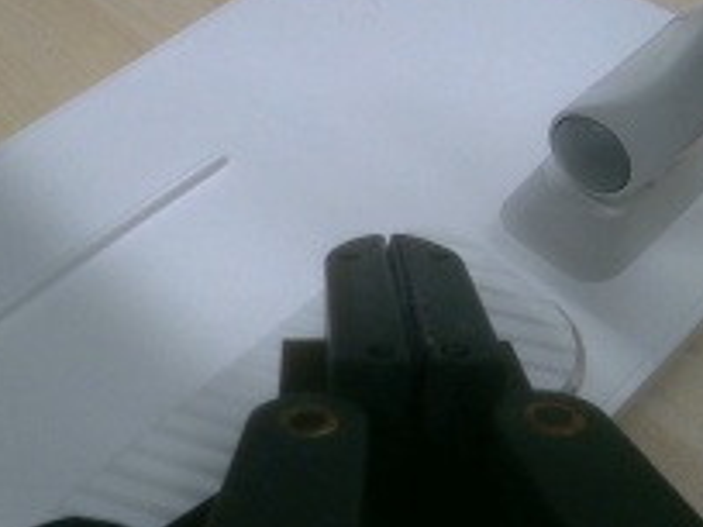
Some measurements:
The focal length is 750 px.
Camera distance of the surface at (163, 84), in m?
around 0.162 meters

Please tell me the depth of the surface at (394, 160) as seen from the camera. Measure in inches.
around 5.7 inches

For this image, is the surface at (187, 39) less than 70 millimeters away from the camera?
nope

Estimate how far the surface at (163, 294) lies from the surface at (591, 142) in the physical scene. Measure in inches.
around 2.9 inches

